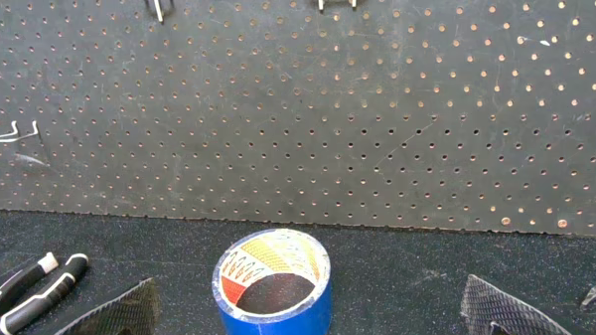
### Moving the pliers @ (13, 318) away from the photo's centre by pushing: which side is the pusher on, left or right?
Right.

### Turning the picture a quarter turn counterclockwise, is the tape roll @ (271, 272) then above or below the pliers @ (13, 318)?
Above.

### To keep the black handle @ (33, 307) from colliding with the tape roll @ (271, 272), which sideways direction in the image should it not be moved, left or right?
Right.

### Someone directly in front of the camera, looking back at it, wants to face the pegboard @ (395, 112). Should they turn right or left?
Left.

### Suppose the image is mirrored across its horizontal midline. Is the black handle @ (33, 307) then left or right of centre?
Left.

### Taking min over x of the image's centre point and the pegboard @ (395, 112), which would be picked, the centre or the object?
The centre.

